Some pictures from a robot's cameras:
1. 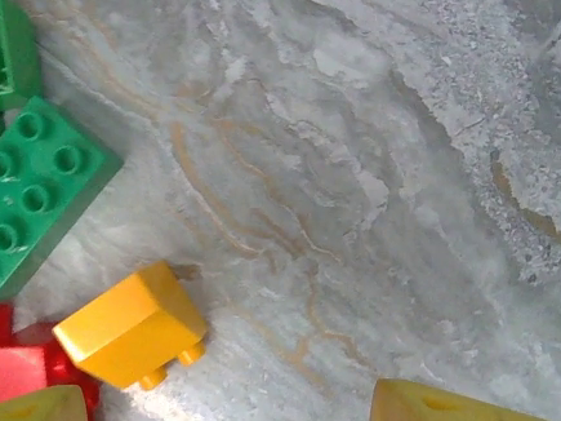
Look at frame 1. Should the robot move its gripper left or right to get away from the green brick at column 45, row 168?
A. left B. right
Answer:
B. right
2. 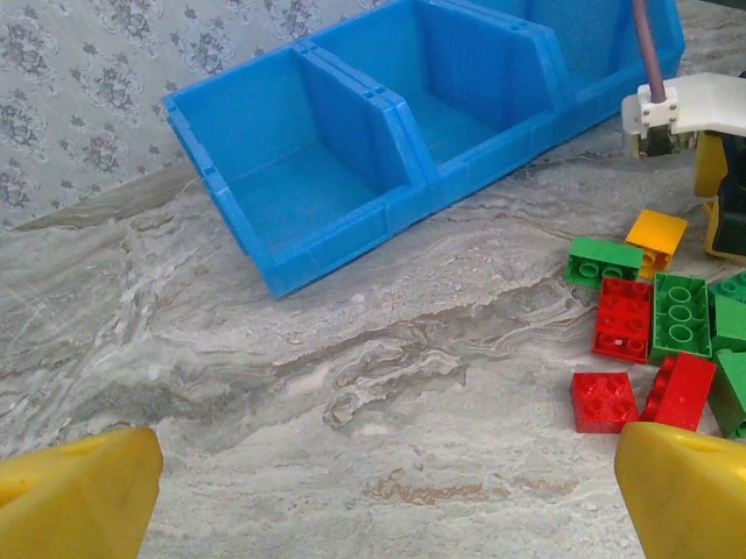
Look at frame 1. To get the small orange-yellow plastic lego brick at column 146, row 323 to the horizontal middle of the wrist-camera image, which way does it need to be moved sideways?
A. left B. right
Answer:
B. right
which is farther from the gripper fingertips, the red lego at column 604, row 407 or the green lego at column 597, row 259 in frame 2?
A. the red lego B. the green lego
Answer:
B. the green lego
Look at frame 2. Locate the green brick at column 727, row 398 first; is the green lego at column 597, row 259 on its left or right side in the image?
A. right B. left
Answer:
B. left
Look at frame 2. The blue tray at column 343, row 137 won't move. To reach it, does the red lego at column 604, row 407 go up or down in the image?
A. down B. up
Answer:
B. up
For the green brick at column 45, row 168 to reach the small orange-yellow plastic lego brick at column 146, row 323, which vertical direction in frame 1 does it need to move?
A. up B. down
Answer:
B. down
